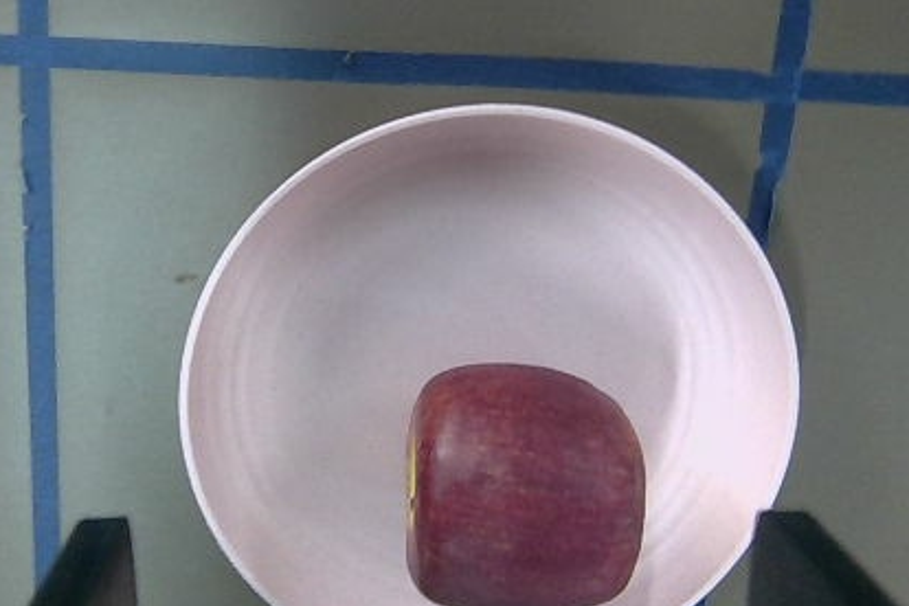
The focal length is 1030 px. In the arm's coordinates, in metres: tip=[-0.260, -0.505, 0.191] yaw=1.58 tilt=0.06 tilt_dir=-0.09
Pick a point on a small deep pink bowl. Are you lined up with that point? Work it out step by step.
Small deep pink bowl: at (462, 236)
Going straight down, the gripper lands at: (415, 260)
Gap right in the image ≈ 0.015 m
Gap up in the image ≈ 0.008 m
Image right, in the arm's axes = (cos(yaw), sin(yaw)) = (cos(1.58), sin(1.58)) = (-0.009, 1.000)
Image up, in the arm's axes = (-sin(yaw), cos(yaw)) = (-1.000, -0.009)
Move = gap right · image right + gap up · image up = 0.015 · (-0.009, 1.000) + 0.008 · (-1.000, -0.009) = (-0.008, 0.015) m
Target = tip + move = (-0.260, -0.505) + (-0.008, 0.015) = (-0.268, -0.490) m
Distance to move = √((-0.008)² + 0.015²) = 0.017 m
Lined up (within 0.02 m)? 0.017 < 0.02, so yes
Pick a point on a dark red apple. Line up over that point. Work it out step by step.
Dark red apple: at (525, 528)
Going straight down, the gripper lands at: (415, 260)
Gap right in the image ≈ 0.028 m
Gap up in the image ≈ -0.058 m
Image right, in the arm's axes = (cos(yaw), sin(yaw)) = (cos(1.58), sin(1.58)) = (-0.009, 1.000)
Image up, in the arm's axes = (-sin(yaw), cos(yaw)) = (-1.000, -0.009)
Move = gap right · image right + gap up · image up = 0.028 · (-0.009, 1.000) + (-0.058) · (-1.000, -0.009) = (0.058, 0.029) m
Target = tip + move = (-0.260, -0.505) + (0.058, 0.029) = (-0.202, -0.476) m
Distance to move = √(0.058² + 0.029²) = 0.065 m
Lined up to begin with (within 0.02 m)? 0.065 ≥ 0.02, so no
